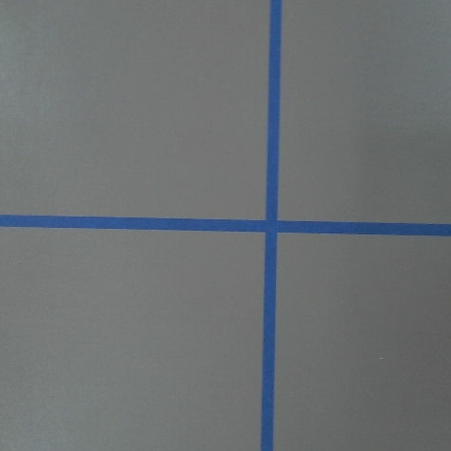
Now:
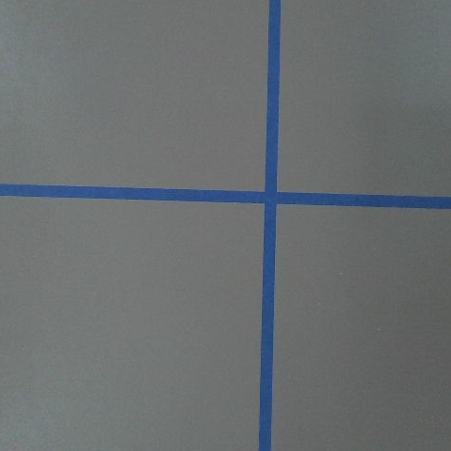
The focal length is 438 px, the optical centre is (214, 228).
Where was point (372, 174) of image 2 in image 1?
[372, 202]
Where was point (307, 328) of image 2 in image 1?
[309, 356]
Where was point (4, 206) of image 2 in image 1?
[5, 236]
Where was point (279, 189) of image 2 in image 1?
[279, 218]
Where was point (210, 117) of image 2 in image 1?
[210, 146]
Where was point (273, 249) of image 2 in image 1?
[274, 277]
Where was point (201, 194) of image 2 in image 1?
[202, 223]
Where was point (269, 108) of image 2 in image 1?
[269, 137]
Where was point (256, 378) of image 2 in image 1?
[258, 408]
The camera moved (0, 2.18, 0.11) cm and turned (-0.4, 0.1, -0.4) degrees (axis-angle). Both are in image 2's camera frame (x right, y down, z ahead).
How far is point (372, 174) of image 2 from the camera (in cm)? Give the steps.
In image 1: (372, 202)
Lens distortion: small
Corrected for the turn = (372, 202) rotated by (0.4, -0.1, 0.4) degrees = (371, 200)
Parallax in y = 200 − 174 = 26 px
Pixels from centre = 200 − 228 = -28 px
Depth = (focal length × move down − pixels from centre × move ahead) ÷ parallax = (438 × 2.18 − (-28) × 0.11) ÷ 26 = (954.84 − (-3.08)) ÷ 26 = 957.92 ÷ 26 = 36.8 cm
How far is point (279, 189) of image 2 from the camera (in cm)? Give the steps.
In image 1: (279, 218)
Lens distortion: small
Corrected for the turn = (279, 218) rotated by (0.4, -0.1, 0.4) degrees = (278, 215)
Parallax in y = 215 − 189 = 26 px
Pixels from centre = 215 − 228 = -13 px
Depth = (focal length × move down − pixels from centre × move ahead) ÷ parallax = (438 × 2.18 − (-13) × 0.11) ÷ 26 = (954.84 − (-1.43)) ÷ 26 = 956.27 ÷ 26 = 36.8 cm
